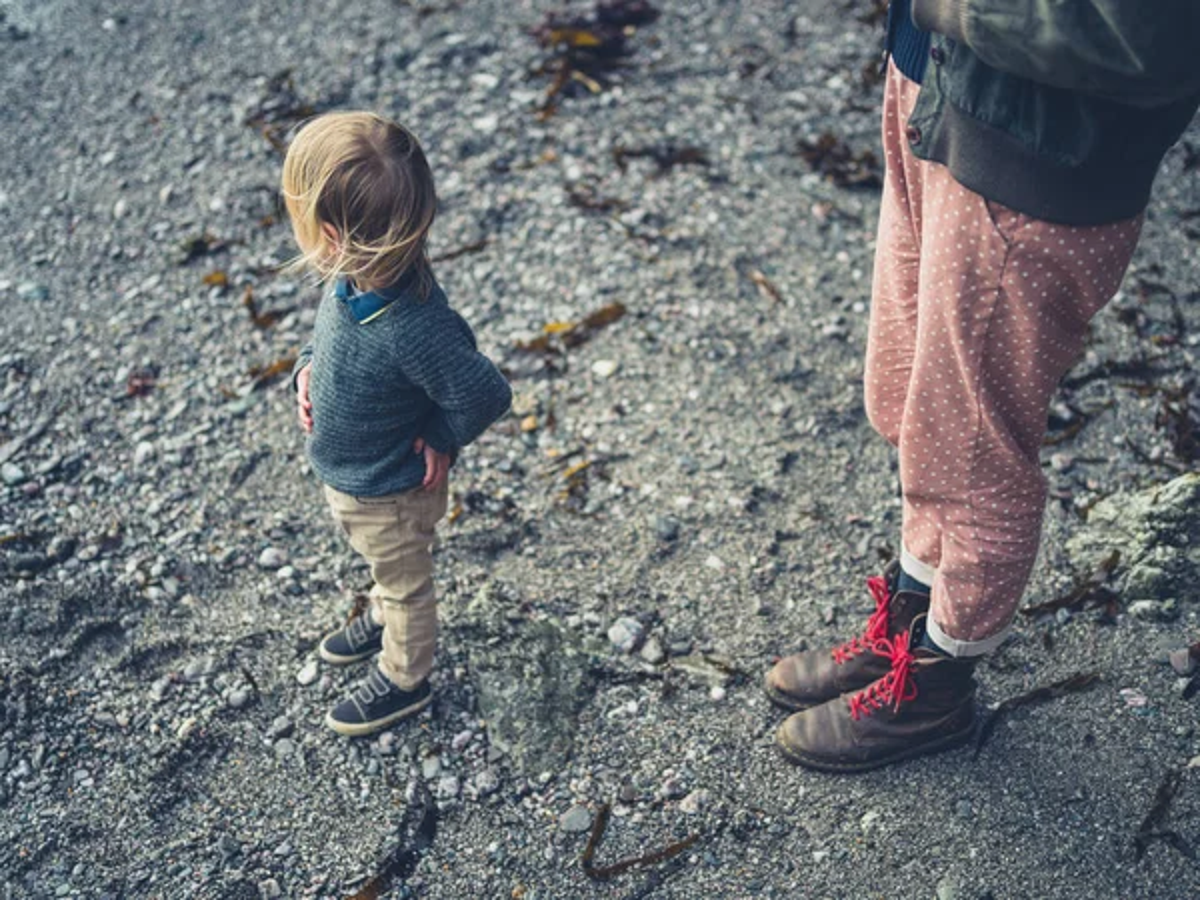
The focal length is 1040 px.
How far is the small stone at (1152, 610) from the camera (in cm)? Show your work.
Opposite edges: (1126, 611), (1178, 610)
Real span ≈ 14.8 cm
Apparent span = √((1178 − 1126)² + (611 − 610)²) = 52 px
Depth = focal length × real span ÷ apparent span = 1040 × 14.8 ÷ 52 = 296.0 cm
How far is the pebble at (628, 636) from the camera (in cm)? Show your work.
Opposite edges: (606, 634), (645, 634)
Real span ≈ 11.7 cm
Apparent span = 645 − 606 = 39 px
Depth = focal length × real span ÷ apparent span = 1040 × 11.7 ÷ 39 = 312.0 cm
